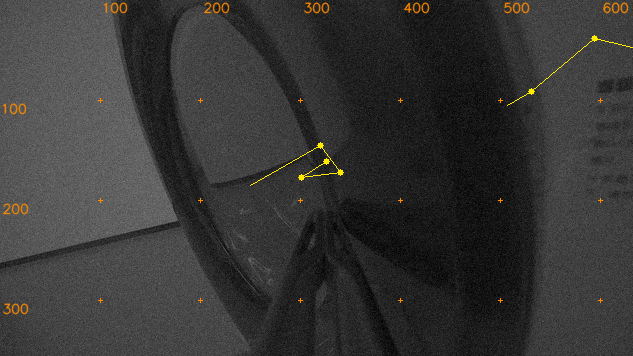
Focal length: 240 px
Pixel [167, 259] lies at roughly 1.041 m from the camera.
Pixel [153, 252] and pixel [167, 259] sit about 0.114 m from each other.
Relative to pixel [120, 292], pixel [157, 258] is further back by 0.188 m.
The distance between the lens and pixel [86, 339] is 0.680 m.
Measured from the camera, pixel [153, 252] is 1.097 m away.
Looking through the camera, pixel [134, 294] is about 0.856 m away.
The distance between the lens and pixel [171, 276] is 0.909 m.
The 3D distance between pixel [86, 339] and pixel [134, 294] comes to 0.187 m.
